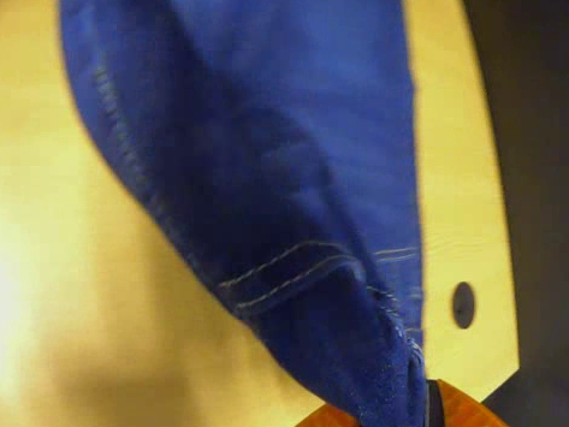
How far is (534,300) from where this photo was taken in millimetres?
431

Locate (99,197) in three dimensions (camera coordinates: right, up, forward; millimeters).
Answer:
(-106, 10, 201)

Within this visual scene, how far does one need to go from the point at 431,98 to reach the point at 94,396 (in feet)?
1.490

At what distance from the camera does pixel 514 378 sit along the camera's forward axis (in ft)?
1.513

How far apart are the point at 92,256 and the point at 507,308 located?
499 millimetres

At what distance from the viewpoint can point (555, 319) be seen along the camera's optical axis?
1.311ft

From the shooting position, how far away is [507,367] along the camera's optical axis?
0.440 m

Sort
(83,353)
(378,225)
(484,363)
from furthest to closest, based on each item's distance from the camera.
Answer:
(484,363)
(378,225)
(83,353)

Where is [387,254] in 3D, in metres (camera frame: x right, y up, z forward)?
(0.085, -0.039, 0.309)

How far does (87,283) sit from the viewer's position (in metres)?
0.191

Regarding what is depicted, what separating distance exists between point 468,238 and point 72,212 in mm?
409

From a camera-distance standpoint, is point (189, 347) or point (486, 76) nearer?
point (189, 347)

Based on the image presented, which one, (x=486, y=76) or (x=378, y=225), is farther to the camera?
(x=486, y=76)

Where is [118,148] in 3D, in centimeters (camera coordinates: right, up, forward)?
(-9.6, 4.1, 20.2)

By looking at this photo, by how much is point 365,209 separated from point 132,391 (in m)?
0.224

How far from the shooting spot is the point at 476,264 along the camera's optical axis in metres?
0.426

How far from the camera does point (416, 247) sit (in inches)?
13.30

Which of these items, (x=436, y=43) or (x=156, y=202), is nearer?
(x=156, y=202)

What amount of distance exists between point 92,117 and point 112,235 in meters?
0.075

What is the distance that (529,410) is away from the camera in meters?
0.426

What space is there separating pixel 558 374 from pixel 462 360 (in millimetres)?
170

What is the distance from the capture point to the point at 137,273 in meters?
0.207

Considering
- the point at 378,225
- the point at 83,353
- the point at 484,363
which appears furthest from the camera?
the point at 484,363
